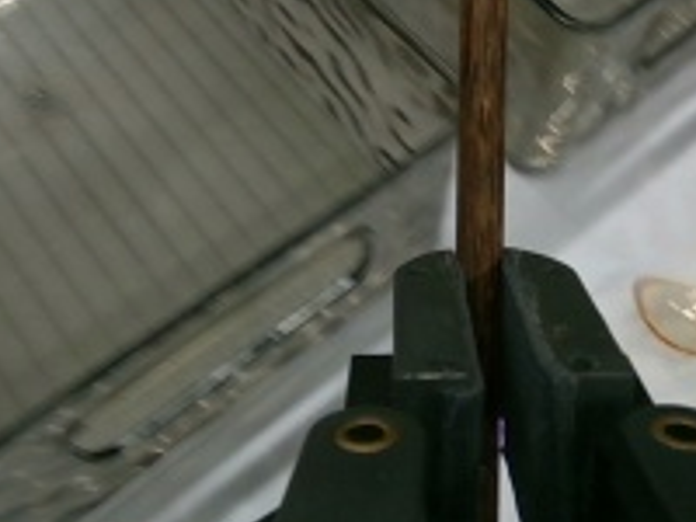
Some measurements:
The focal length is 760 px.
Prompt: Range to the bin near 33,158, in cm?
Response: 26.2

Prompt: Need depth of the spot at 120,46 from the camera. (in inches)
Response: 10.9

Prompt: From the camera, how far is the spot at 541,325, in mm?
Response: 83

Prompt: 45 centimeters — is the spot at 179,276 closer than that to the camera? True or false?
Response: True

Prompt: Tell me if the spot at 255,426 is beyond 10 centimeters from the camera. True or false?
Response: True

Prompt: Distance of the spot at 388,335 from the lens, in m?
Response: 0.231

